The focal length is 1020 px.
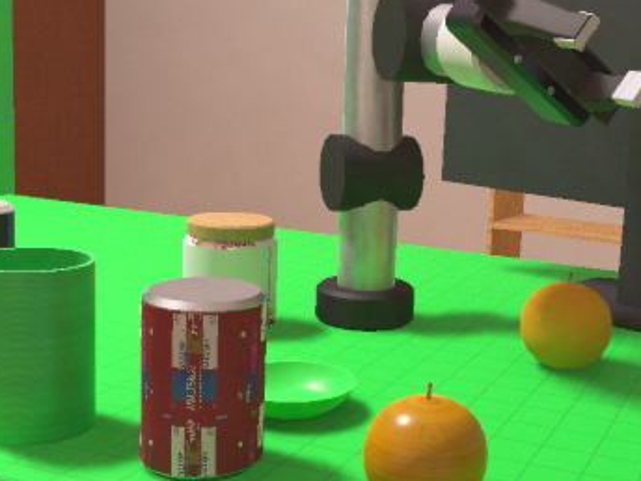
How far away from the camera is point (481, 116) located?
46.04 inches

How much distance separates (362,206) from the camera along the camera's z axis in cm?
95.2

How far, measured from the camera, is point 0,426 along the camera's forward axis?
26.72 inches

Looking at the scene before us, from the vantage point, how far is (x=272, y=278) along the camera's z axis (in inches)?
37.07

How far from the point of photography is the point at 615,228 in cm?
219.3

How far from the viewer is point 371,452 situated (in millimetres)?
570
